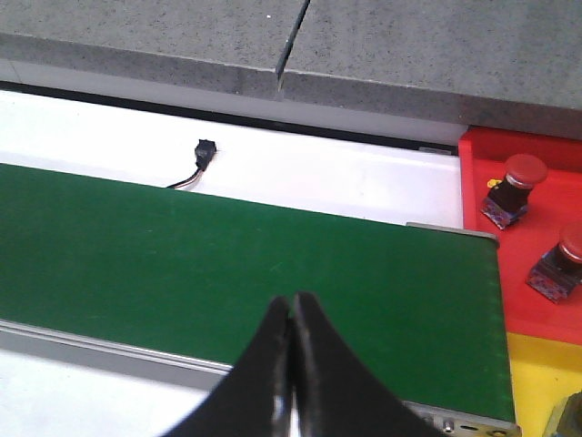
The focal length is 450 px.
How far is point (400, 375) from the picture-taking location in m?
0.315

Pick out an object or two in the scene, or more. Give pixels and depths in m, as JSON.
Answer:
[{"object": "red tray", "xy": [482, 209], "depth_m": 0.486}, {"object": "yellow tray", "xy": [536, 383], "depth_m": 0.377}, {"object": "belt", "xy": [228, 264], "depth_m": 0.368}]

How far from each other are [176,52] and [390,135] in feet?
0.890

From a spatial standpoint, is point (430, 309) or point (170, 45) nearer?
point (430, 309)

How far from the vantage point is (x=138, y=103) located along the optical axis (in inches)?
24.26

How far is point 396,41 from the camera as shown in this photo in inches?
20.93

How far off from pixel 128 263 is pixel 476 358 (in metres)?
0.276

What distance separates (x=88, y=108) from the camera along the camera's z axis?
599 mm

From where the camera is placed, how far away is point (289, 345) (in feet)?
0.289

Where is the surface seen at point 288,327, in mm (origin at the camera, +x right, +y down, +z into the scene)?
(0, 25, 94)

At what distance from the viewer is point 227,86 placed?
0.525 metres

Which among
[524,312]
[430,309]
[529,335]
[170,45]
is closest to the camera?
[430,309]

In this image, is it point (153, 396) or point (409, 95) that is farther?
point (409, 95)

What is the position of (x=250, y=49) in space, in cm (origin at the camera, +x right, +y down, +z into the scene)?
(-4.3, -18.2, 51.8)

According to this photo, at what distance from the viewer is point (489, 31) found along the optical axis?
54.7 cm

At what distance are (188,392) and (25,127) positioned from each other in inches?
16.25

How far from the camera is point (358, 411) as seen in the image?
6.5 centimetres

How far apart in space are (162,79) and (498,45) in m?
0.398
